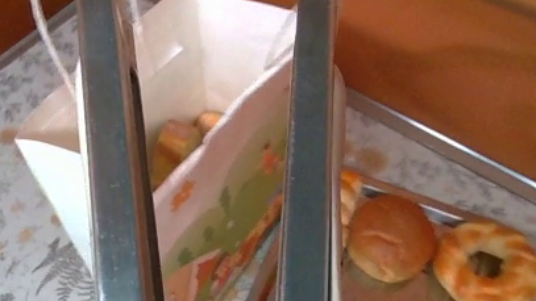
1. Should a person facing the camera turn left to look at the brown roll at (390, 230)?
yes
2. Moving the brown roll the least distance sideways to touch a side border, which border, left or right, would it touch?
right
